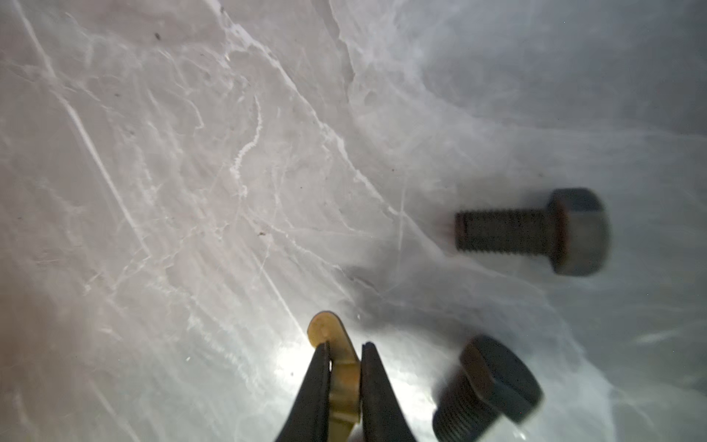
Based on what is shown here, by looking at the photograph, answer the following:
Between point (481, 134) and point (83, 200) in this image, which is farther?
point (83, 200)

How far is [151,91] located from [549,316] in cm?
23.2

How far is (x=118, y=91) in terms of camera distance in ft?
0.531

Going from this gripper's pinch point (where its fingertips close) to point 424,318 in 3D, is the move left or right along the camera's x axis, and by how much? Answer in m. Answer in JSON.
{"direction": "right", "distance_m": 0.035}

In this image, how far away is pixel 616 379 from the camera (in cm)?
8.9

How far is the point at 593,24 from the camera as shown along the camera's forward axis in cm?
8.7

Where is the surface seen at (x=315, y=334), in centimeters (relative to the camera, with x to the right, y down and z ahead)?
(-1.2, 4.4, 9.6)

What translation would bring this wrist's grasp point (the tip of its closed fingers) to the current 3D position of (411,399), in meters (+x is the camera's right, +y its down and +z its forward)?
(0.031, 0.027, 0.017)

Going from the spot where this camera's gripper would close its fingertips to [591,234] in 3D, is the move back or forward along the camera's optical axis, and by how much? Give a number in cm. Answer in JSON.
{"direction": "back", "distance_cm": 2.4}

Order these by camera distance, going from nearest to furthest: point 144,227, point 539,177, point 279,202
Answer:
point 539,177 < point 279,202 < point 144,227

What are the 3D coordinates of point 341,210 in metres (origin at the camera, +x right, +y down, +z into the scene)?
(-0.002, -0.002, 0.118)

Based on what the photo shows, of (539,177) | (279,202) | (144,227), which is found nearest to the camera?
(539,177)

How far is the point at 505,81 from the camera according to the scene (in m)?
0.095

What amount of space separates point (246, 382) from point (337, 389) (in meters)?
0.084

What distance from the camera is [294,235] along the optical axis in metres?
0.126

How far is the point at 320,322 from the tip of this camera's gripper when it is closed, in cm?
1.4

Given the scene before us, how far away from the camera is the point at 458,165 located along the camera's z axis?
0.102 metres

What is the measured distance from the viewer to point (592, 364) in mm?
90

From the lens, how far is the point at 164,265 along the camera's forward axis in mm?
156

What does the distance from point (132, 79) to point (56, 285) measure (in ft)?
0.537

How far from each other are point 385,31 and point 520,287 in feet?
0.374

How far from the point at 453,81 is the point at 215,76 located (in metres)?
0.124

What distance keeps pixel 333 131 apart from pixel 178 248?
0.116 metres

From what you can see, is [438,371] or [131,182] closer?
[438,371]

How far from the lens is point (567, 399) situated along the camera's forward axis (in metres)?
0.093

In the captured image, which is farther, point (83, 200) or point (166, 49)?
point (83, 200)

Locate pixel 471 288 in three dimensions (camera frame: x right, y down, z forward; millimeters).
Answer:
(52, 28, 102)
